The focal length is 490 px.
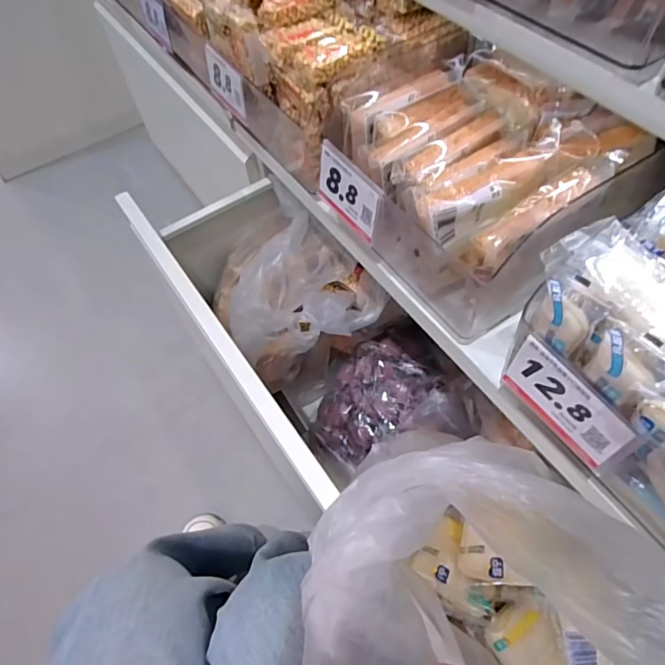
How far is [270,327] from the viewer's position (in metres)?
0.65

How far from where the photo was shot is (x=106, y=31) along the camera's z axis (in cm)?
118.7

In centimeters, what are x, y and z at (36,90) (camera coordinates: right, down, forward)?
(-76.3, -62.4, 125.9)

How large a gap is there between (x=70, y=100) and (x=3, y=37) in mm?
185

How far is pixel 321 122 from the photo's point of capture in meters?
0.52

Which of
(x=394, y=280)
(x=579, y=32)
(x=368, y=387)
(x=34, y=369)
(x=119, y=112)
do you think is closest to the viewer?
(x=579, y=32)

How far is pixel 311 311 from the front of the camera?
0.65 m

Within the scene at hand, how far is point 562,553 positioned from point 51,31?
1488 millimetres

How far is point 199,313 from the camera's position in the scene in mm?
548

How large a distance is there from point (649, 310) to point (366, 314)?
0.42 meters

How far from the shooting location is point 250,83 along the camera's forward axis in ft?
1.86

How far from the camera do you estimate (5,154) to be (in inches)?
51.72

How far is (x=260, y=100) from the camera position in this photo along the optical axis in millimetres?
587

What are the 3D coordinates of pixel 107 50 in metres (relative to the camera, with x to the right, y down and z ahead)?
(-0.573, -0.717, 1.242)

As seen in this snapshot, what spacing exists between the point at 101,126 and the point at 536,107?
127.0cm

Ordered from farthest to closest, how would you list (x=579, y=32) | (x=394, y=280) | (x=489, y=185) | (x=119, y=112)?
(x=119, y=112) → (x=394, y=280) → (x=489, y=185) → (x=579, y=32)

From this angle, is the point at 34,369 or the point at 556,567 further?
the point at 34,369

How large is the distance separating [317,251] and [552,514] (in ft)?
1.67

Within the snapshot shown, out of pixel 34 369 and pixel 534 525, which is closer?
pixel 534 525

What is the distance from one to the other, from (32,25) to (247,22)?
988 mm

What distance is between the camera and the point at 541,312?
34.7 cm

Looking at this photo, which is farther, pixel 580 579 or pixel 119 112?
pixel 119 112

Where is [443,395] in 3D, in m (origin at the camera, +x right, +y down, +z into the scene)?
(0.161, 0.092, 0.709)
